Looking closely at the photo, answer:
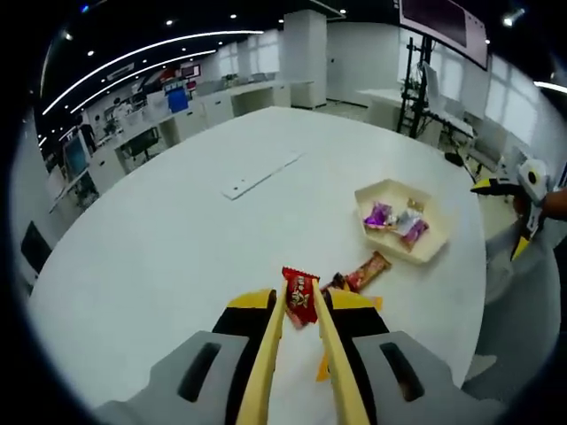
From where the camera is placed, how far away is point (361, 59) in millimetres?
3185

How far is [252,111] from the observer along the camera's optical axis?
3.015 meters

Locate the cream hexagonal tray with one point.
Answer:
[435, 243]

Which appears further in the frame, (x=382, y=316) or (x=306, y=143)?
(x=306, y=143)

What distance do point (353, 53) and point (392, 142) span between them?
4444mm

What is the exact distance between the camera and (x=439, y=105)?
664 mm

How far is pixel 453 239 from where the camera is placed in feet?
0.973

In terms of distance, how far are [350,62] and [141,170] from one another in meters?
4.846

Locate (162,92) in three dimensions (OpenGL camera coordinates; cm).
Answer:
(-152.1, 132.6, -138.1)

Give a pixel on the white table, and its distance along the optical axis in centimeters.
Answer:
[177, 240], 32.7 centimeters

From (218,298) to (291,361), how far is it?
143 millimetres

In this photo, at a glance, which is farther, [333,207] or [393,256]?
[333,207]

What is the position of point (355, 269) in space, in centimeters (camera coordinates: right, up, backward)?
(9.3, -9.5, -27.7)

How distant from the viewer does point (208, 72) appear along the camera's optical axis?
4.529m

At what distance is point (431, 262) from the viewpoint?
0.877 ft

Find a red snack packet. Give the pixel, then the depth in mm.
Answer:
(301, 310), 111 mm

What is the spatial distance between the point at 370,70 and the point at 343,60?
750 millimetres

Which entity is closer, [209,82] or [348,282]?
[348,282]

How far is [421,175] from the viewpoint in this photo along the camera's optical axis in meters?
0.471

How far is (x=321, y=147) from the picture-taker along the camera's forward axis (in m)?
0.594
